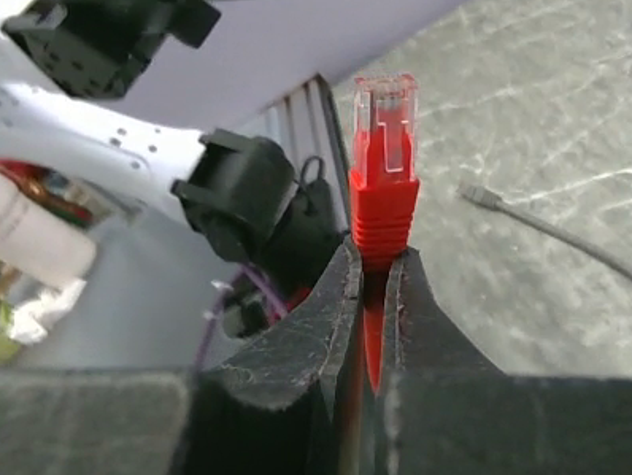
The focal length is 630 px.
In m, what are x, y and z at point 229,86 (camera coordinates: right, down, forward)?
(-0.106, -0.188, 0.787)

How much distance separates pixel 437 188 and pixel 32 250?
51.0 cm

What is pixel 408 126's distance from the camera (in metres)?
0.120

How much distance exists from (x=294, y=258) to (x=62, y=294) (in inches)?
16.22

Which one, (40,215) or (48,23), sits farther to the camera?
(40,215)

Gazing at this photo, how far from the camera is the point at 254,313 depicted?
590 mm

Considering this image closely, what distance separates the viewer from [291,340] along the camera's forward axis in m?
0.092

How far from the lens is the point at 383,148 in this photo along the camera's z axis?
122 mm

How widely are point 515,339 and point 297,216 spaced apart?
8.51 inches

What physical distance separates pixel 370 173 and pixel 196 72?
689mm

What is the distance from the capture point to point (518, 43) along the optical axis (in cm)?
58.8

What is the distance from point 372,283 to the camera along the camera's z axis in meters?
0.121

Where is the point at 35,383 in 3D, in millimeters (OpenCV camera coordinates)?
(-15, 8, 38)

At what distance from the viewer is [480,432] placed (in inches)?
1.27

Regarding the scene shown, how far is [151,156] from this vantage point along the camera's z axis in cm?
49.4

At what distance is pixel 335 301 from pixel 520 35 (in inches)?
22.29

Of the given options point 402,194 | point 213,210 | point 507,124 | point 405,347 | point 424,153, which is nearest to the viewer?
point 405,347

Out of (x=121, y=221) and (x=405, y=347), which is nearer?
(x=405, y=347)

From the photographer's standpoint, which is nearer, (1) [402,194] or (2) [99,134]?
(1) [402,194]

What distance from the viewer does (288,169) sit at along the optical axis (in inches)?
20.19

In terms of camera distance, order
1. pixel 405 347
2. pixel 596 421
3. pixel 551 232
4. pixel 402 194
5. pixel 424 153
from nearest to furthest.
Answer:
pixel 596 421
pixel 405 347
pixel 402 194
pixel 551 232
pixel 424 153

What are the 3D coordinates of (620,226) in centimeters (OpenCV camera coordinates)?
(21.2, -0.7, 41.3)

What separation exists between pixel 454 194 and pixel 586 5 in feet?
0.774
